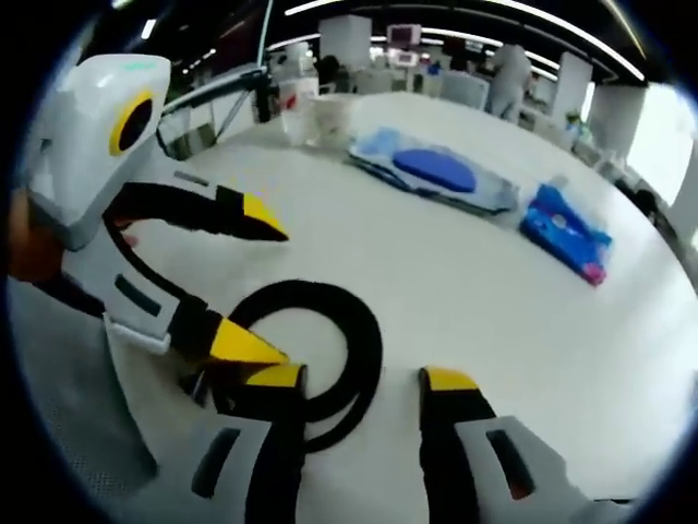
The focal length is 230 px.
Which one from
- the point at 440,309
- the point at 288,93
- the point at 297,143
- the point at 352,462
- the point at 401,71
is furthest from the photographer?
the point at 401,71

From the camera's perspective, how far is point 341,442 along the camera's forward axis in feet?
0.31

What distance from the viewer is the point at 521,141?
0.47 metres

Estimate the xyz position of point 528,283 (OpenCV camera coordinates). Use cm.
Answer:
(14.6, 1.5, 16.2)

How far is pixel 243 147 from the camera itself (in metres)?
0.35

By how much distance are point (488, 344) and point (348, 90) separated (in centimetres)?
369.2

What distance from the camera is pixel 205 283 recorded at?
0.16m

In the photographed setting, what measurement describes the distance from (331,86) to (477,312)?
132.15 inches

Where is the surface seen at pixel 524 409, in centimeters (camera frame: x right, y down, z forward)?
(10.5, 9.2, 9.8)

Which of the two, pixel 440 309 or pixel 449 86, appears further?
pixel 449 86

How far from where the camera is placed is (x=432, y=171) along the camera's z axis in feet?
0.81

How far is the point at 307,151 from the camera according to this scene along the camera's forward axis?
313 millimetres

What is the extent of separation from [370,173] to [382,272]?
0.15 m

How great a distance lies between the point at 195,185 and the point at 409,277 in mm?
159

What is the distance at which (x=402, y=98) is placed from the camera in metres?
0.67

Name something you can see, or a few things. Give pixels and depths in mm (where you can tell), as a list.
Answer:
- packet (436,169): 249 mm
- pouch (562,229)
- cable (358,328)

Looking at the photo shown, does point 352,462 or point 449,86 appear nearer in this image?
point 352,462

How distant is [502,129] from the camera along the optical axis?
523 mm
